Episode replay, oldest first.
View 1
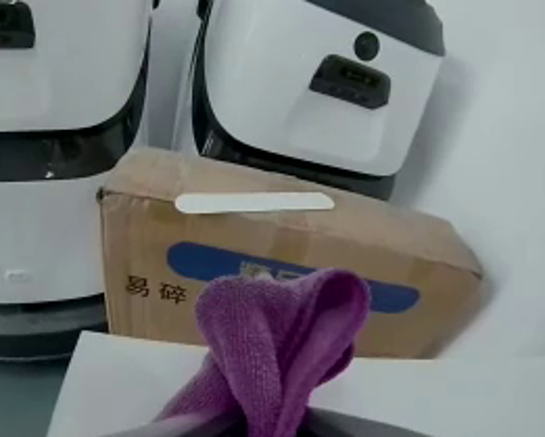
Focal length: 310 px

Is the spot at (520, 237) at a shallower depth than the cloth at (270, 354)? no
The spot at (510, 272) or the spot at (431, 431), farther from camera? the spot at (510, 272)
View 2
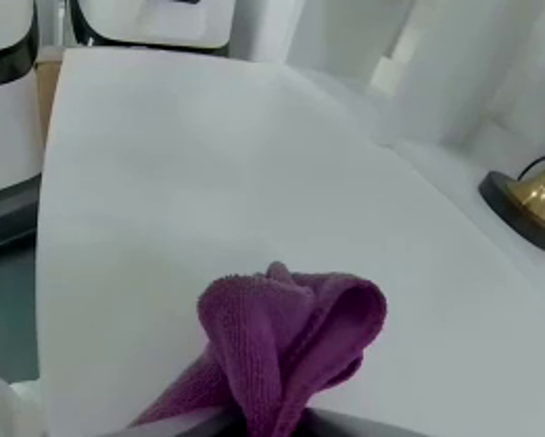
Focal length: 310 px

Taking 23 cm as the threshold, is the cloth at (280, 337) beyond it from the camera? no
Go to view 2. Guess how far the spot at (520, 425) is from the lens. ~13.8 cm
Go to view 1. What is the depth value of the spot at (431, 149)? ~81.9 cm
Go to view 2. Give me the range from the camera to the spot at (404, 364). ~15.7 cm
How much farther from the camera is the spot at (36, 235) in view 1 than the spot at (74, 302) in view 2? 41.9 cm
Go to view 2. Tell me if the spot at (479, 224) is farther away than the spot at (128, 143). yes
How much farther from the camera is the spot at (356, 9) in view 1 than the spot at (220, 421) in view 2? 42.3 cm
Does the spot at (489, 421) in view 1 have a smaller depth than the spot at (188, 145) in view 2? yes
